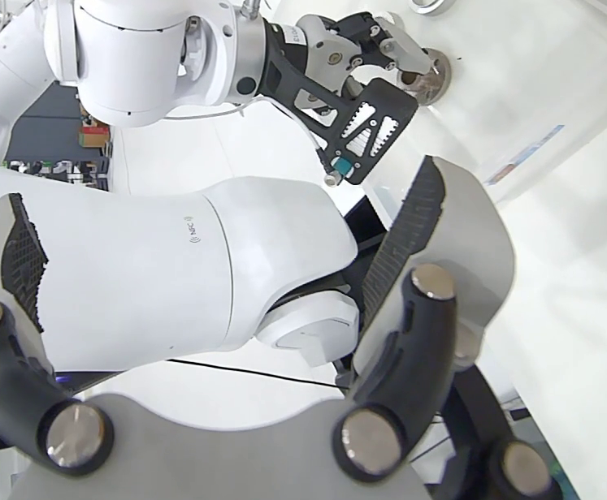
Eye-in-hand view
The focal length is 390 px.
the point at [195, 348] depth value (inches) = 19.0
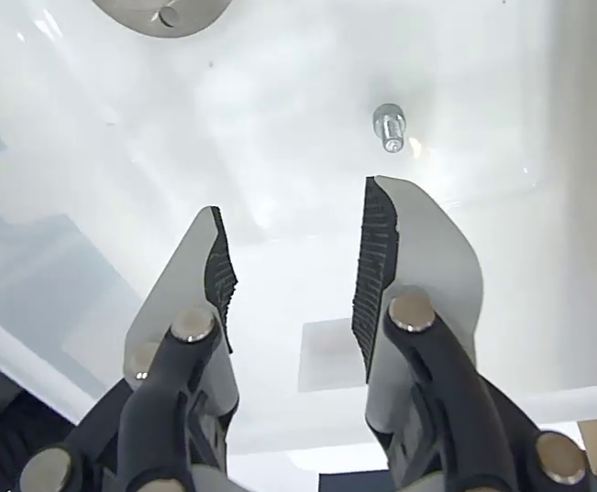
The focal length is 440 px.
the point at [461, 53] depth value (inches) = 5.9
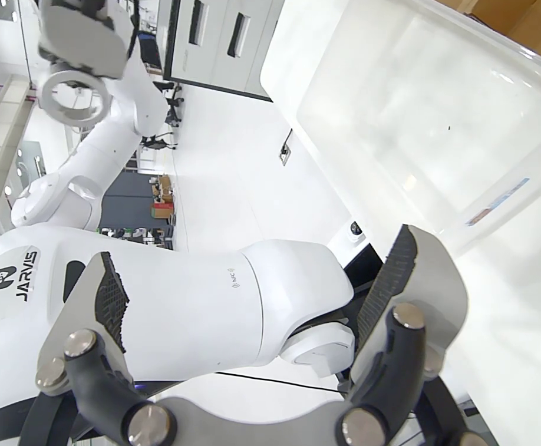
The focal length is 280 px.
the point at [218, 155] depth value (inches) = 127.5
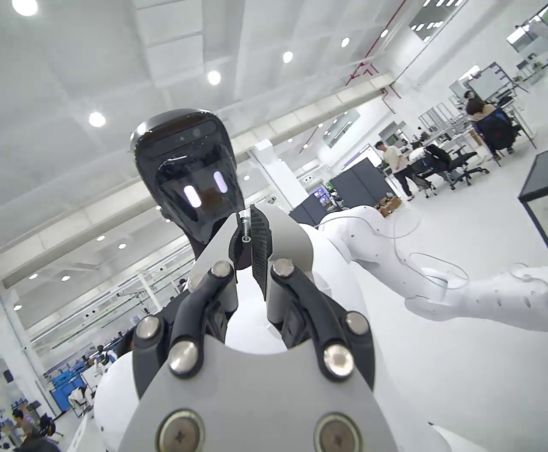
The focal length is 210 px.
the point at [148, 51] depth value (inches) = 113.8
